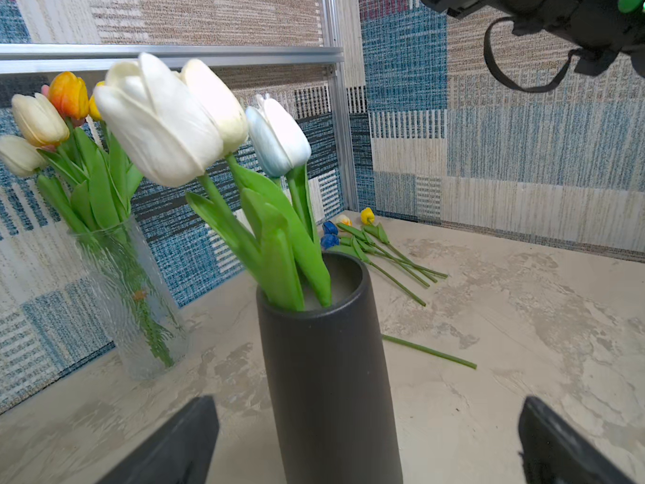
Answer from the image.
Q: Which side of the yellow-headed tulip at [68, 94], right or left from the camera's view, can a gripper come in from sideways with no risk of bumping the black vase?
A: left
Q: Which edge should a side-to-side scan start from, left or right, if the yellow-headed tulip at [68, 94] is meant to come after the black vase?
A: right
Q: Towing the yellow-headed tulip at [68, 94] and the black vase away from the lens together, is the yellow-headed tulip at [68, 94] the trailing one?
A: no
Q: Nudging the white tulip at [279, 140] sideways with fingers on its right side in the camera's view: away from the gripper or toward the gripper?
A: away from the gripper
